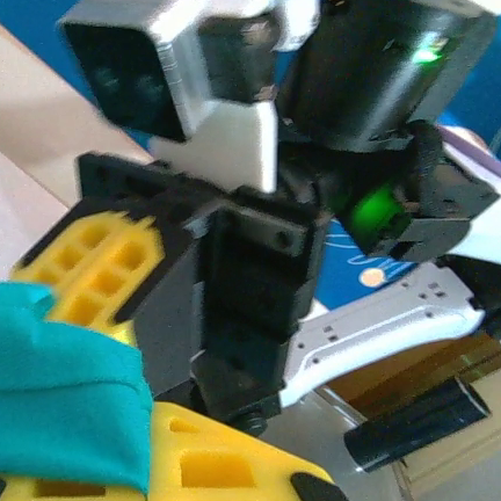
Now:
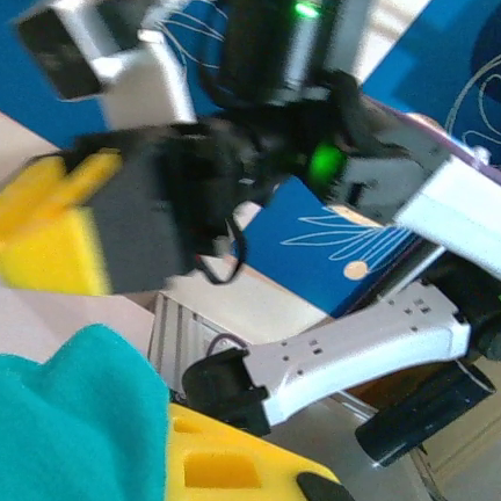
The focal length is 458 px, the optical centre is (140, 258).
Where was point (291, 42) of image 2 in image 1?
moved
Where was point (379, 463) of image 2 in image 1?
[363, 468]
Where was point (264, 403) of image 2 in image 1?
[281, 391]
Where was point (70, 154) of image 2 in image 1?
moved
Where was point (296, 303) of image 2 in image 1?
hidden
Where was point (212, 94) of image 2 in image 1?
moved
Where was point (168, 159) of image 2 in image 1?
moved
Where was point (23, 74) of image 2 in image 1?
hidden
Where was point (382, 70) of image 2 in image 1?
hidden
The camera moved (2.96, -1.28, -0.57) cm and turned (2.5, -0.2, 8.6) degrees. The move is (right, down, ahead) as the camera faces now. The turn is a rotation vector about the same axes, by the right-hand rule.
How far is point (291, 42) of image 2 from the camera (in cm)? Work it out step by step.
Match in image 1: it moved, so can't triangulate
Depth ≈ 21.3 cm
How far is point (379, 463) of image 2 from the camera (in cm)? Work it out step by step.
Match in image 1: (363, 468)
Lens distortion: small
Corrected for the turn = (363, 468) rotated by (-2.5, 0.2, -8.6) degrees = (400, 456)
Shift in x = 400 - 379 = 21 px
Pixels from centre = 400 - 140 = 260 px
Depth = (focal length · move right - pixels from centre · move ahead) / shift = (458 · 2.96 - 260 · (-0.57)) / 21 = (1355.68 - (-148.2)) / 21 = 1503.88 / 21 = 71.6 cm
